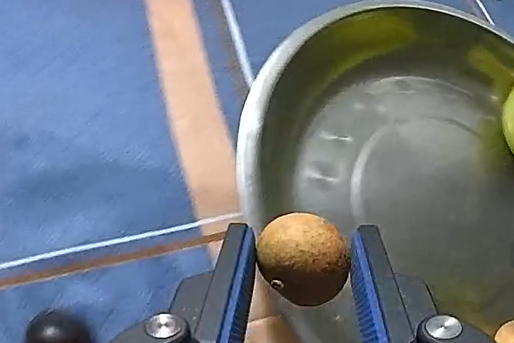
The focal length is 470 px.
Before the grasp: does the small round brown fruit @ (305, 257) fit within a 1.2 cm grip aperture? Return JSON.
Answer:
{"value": false}
